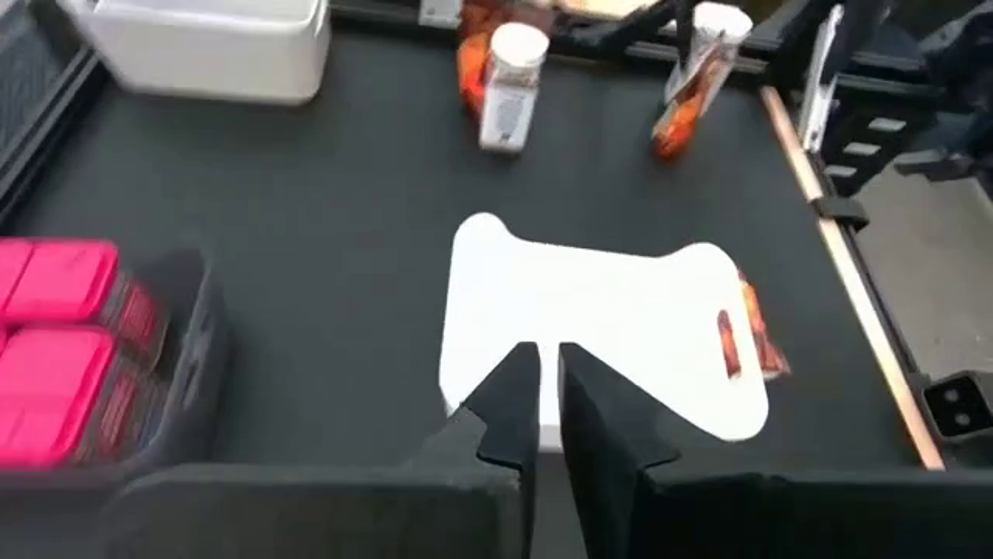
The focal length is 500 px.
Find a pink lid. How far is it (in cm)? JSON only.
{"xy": [53, 359], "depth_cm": 24.4}
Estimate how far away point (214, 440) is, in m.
0.32
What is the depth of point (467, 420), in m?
0.07
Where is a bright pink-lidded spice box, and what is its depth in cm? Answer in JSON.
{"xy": [78, 393], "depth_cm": 23.8}
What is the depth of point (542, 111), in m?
0.54
